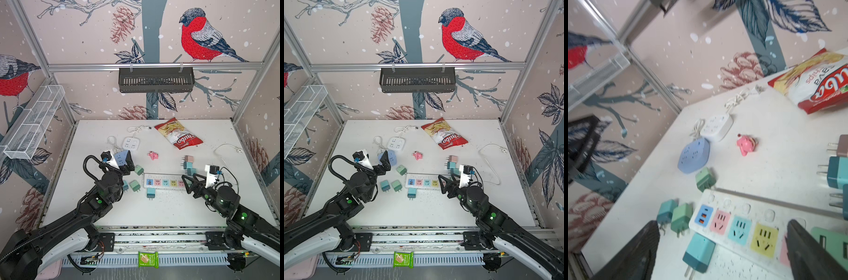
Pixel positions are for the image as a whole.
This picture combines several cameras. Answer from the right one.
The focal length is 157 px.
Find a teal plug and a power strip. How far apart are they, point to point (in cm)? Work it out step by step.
Teal plug: at (699, 250), depth ≈ 26.6 cm
Power strip: at (744, 208), depth ≈ 26.5 cm
Gap across the image ≈ 10.0 cm
Depth gap = 26.6 - 26.5 = 0.1 cm
Straight-line distance = sqrt(gap across the image^2 + depth gap^2) = sqrt(10.0^2 + 0.1^2) = 10.0 cm
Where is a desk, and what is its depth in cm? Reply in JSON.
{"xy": [777, 155], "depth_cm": 33.6}
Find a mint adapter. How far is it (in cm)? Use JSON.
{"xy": [838, 247], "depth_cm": 14.1}
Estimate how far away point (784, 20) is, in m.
0.482
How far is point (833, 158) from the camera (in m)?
0.241
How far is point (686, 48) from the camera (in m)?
0.673
